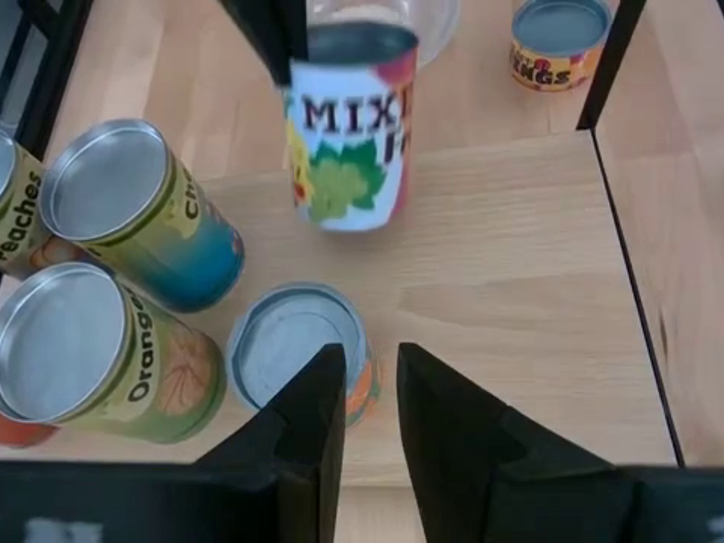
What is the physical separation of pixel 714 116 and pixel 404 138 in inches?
9.44

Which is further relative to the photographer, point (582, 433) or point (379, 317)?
point (379, 317)

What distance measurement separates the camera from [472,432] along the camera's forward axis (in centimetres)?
6.7

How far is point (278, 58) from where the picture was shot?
20.4 cm

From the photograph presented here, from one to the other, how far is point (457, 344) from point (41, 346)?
0.198m

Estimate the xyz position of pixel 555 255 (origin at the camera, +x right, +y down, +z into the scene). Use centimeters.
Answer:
(10.4, -0.9, 27.3)

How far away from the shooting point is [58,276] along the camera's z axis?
20.4 cm

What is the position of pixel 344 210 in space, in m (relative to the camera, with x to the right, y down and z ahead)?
(-0.009, -0.030, 0.242)

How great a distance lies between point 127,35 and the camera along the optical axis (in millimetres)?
490

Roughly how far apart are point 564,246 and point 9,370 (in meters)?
0.276

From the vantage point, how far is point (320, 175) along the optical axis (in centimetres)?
23.1

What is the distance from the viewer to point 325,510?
0.064m

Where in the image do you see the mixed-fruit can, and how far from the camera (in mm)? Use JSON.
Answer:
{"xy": [350, 136], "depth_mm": 222}

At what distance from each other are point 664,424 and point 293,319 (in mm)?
177

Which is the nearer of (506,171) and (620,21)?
(620,21)

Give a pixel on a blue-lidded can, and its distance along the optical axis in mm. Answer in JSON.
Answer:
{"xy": [294, 350], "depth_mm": 227}

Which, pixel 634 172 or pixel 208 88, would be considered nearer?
pixel 634 172

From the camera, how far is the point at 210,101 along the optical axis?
0.429 meters

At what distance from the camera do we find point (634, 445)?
0.231 m
